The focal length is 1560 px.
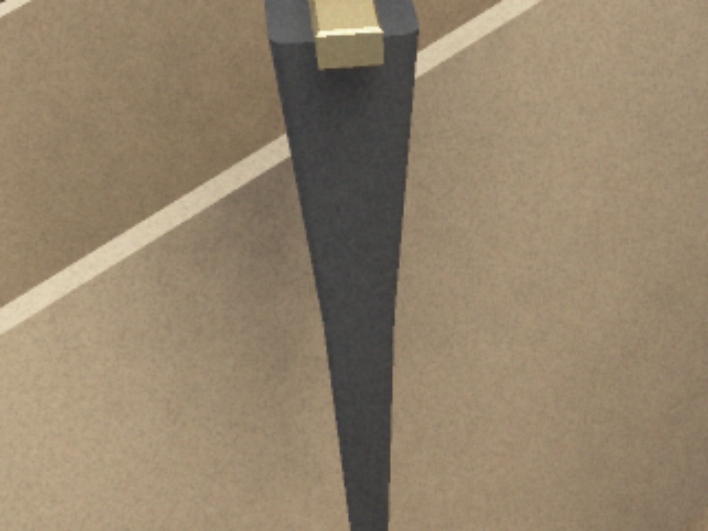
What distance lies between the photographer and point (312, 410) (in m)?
0.458

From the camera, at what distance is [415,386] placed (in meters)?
0.474

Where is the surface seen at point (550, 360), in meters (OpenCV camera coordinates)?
(0.063, 0.031, 0.497)

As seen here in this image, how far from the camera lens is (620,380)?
51.7 cm

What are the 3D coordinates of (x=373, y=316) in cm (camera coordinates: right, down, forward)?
(0.3, 0.9, 26.9)

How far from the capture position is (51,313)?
40.5cm

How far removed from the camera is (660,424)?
0.535 metres

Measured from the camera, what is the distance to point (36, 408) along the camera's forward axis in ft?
1.356

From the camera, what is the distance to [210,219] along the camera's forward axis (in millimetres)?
417

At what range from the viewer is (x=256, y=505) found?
0.462 m

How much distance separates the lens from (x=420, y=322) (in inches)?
18.32
